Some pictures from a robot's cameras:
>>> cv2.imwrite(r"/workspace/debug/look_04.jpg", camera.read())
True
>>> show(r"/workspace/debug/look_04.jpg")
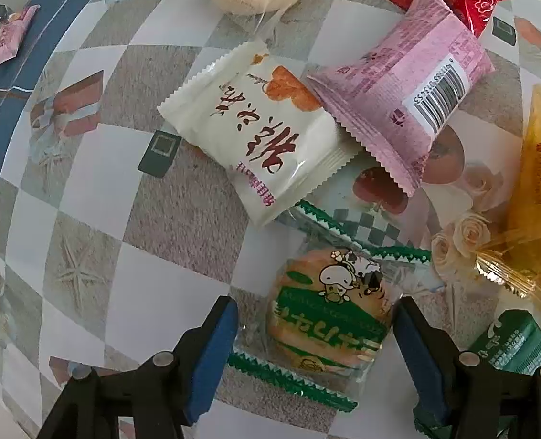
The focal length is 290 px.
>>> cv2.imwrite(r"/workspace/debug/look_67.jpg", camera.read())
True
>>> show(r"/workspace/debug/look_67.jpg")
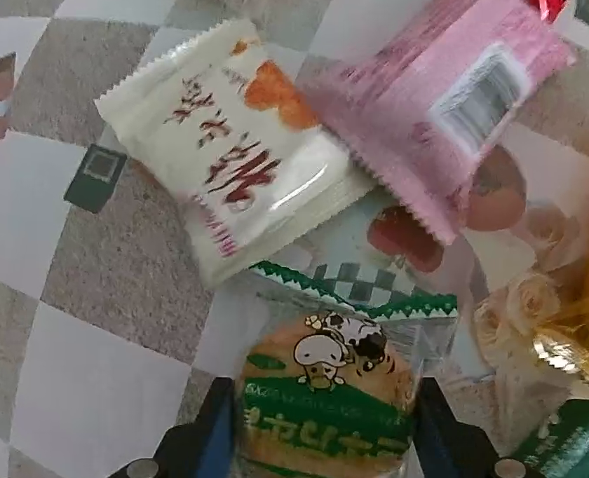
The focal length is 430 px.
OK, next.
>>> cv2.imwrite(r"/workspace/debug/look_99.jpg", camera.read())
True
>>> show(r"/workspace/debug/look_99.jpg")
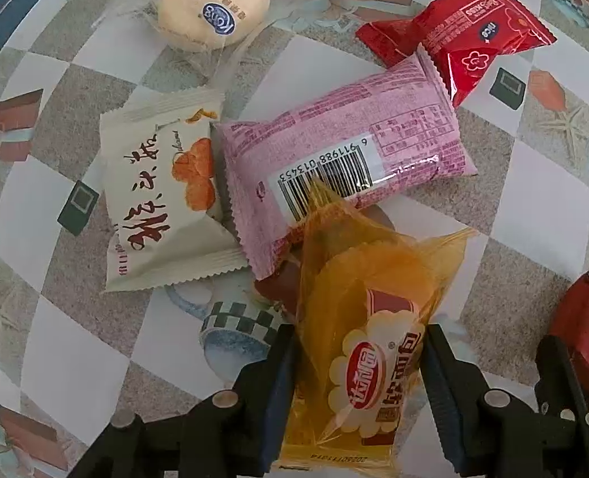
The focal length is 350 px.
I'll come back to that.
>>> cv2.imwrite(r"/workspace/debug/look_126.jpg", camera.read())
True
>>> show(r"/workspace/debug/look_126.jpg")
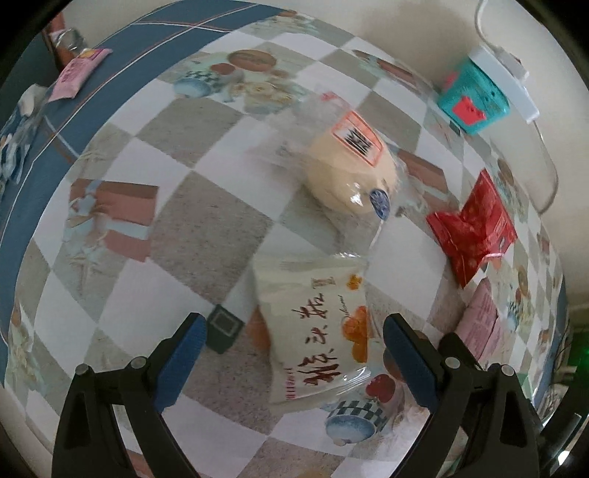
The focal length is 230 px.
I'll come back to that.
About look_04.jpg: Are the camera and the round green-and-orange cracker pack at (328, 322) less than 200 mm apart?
Yes
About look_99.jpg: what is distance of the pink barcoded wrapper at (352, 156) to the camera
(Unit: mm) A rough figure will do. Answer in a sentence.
The pink barcoded wrapper at (352, 156) has a depth from the camera of 117 mm.
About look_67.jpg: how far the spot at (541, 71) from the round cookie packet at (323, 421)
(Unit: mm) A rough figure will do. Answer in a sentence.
The segment joining the spot at (541, 71) and the round cookie packet at (323, 421) has a length of 129 mm.
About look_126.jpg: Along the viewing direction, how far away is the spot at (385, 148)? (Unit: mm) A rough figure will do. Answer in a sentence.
From the lens, the spot at (385, 148) is about 117 mm away.
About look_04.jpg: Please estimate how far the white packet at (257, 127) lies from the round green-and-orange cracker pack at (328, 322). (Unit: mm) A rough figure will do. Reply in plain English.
Straight-line distance, the white packet at (257, 127) to the round green-and-orange cracker pack at (328, 322): 84 mm.
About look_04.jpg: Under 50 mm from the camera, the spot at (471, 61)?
No
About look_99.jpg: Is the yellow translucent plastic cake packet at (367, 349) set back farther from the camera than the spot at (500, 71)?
No
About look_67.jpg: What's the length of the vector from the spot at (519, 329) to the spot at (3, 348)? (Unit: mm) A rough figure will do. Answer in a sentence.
The direct distance between the spot at (519, 329) and the spot at (3, 348) works out to 194 mm.
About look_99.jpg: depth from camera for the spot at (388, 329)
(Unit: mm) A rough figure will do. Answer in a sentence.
Seen from the camera, the spot at (388, 329) lies at a depth of 95 mm.
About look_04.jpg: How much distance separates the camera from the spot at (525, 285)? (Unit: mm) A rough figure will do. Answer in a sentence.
The camera is separated from the spot at (525, 285) by 91 mm.
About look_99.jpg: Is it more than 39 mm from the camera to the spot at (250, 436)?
Yes
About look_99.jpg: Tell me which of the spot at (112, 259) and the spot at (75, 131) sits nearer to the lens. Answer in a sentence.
Looking at the spot at (112, 259) and the spot at (75, 131), the camera sits closer to the spot at (112, 259).
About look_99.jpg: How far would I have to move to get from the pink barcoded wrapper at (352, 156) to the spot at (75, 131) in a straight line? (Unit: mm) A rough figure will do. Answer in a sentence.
The 3D distance between the pink barcoded wrapper at (352, 156) and the spot at (75, 131) comes to 155 mm.
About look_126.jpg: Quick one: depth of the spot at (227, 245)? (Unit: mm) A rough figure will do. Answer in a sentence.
The distance between the lens and the spot at (227, 245) is 127 mm.
